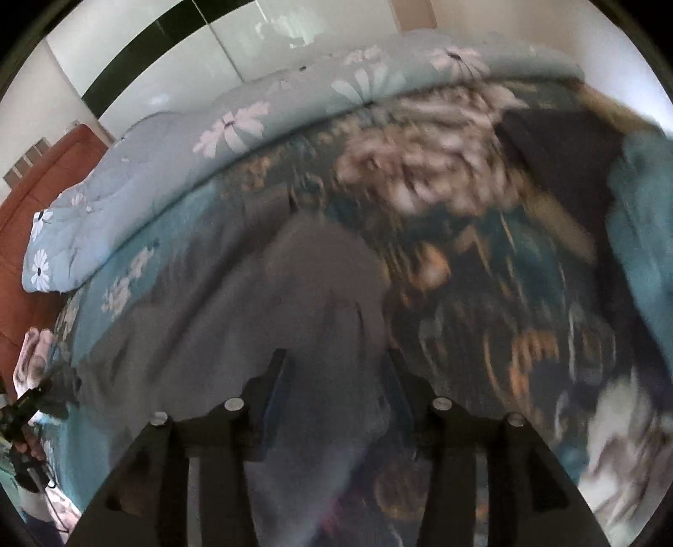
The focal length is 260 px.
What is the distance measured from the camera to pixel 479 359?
0.14 m

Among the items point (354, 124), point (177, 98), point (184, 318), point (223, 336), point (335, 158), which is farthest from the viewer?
point (177, 98)

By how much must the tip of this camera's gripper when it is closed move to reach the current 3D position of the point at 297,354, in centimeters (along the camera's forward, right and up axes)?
(5.3, -2.8, -1.1)

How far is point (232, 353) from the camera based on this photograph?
0.20 m

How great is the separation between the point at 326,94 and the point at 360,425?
46.8 centimetres

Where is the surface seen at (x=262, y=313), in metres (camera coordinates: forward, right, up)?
(0.215, -0.062, -0.021)

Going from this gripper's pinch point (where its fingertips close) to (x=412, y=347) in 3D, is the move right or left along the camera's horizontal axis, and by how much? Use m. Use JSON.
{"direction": "right", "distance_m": 0.049}

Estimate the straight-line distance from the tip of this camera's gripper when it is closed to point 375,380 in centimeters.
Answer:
4.1

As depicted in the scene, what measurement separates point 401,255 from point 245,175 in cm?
31.2

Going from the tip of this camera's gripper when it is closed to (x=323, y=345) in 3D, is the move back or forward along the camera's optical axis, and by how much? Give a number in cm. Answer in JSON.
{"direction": "forward", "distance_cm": 5.0}

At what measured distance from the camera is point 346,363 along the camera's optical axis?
16.7 centimetres

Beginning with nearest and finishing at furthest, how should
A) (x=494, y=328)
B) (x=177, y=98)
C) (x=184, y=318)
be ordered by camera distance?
(x=494, y=328) → (x=184, y=318) → (x=177, y=98)

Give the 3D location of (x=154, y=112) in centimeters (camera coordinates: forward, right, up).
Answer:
(107.0, -118.0, 115.0)

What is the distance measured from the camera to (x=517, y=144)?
0.17m

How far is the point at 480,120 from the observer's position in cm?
26.1

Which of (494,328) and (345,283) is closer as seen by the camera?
(494,328)

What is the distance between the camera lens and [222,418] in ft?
0.24

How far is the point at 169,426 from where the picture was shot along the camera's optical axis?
0.206 feet

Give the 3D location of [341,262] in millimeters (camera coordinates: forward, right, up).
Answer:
(213, 5, 22)

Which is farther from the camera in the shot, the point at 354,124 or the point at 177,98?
the point at 177,98

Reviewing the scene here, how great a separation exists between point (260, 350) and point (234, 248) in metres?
0.14

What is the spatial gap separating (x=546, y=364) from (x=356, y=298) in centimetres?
14.5

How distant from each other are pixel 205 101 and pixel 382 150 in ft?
5.30

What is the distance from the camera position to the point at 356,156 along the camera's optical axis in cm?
29.0

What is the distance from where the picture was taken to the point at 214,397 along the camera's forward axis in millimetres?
187

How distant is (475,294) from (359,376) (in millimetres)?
96

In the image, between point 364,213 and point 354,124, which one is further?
point 354,124
